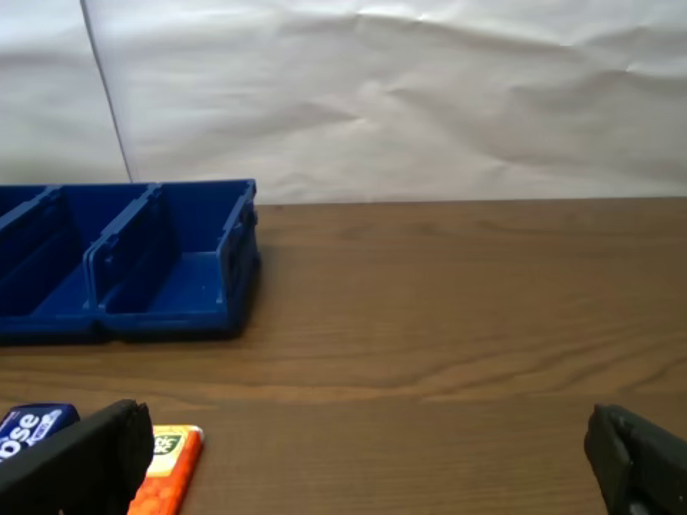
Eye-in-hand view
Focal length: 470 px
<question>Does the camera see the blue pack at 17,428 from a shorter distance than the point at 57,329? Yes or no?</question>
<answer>Yes</answer>
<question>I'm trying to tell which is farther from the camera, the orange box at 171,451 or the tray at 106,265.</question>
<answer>The tray</answer>
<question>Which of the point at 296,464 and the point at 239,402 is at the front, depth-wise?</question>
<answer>The point at 296,464</answer>
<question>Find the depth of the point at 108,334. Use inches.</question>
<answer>14.7 inches</answer>
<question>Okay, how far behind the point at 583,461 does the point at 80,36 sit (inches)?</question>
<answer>9.4 inches</answer>
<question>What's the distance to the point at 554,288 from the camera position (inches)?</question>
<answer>17.1 inches</answer>
